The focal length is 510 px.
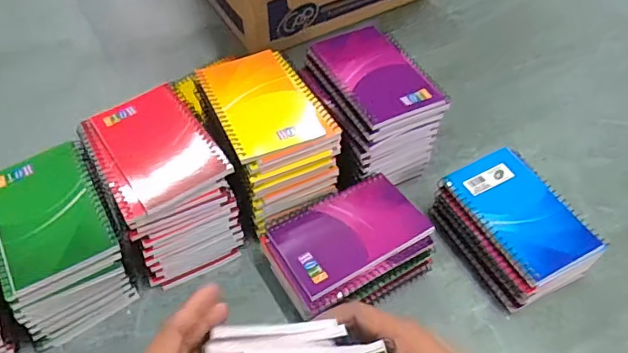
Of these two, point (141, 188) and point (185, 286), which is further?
point (185, 286)

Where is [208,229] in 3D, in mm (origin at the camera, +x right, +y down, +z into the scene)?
(-98, 50, 477)

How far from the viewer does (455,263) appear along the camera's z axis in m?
0.508

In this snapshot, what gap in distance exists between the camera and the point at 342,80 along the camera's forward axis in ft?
1.659

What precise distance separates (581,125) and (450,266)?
0.911ft

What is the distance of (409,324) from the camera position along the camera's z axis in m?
0.339

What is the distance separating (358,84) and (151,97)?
20.2cm

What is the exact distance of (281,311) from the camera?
47.8 centimetres

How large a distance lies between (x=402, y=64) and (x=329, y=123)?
11.3 centimetres

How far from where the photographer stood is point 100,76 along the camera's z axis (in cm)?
67.9

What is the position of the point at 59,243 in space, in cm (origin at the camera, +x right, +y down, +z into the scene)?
(-20.7, 5.4, 41.7)

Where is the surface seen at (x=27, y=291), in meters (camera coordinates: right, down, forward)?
(-0.221, 0.089, 0.396)

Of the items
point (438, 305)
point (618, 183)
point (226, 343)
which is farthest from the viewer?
point (618, 183)

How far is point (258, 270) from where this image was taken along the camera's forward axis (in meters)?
0.508

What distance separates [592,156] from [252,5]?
0.444 m

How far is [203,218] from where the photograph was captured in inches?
18.18

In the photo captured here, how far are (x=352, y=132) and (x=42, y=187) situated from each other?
0.284 m

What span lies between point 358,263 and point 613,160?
1.089 feet

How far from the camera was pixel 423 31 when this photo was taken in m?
0.746

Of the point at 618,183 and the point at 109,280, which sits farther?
the point at 618,183

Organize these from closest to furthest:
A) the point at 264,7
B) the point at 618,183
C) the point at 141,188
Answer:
1. the point at 141,188
2. the point at 618,183
3. the point at 264,7

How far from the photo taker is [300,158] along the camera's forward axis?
1.542ft

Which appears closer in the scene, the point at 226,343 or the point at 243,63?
the point at 226,343
